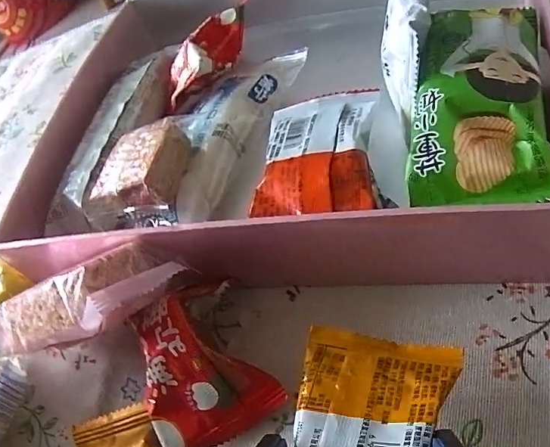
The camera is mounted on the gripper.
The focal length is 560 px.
The surface at <520, 104> and the surface at <49, 410>: which one is nearer to the camera?
surface at <520, 104>
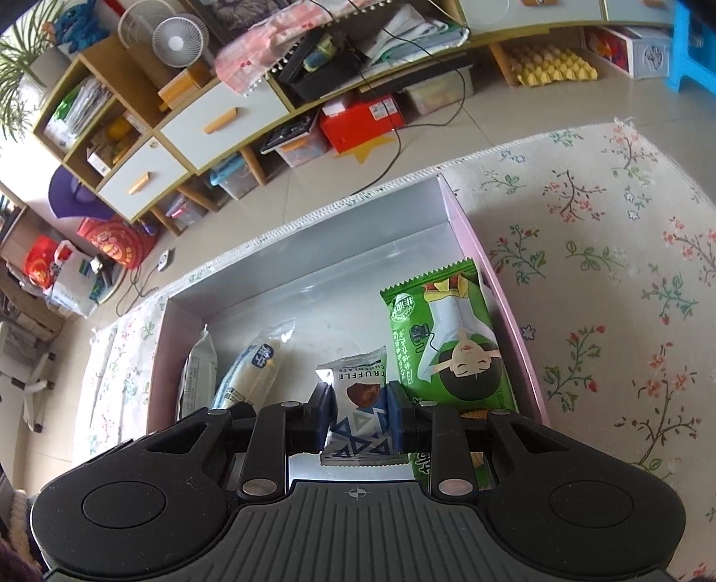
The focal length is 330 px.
The surface at <575, 232> and the surface at <468, 336>: which one is nearer to the camera?
surface at <468, 336>
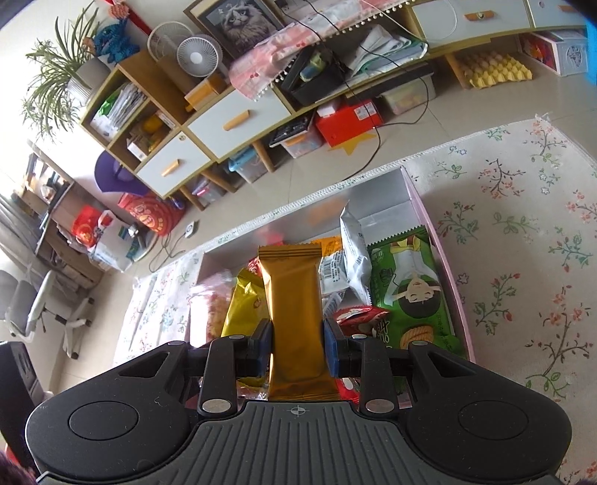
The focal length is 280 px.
The surface at <412, 195> and the surface at <177, 324>: which one is nearer to the camera?
surface at <412, 195>
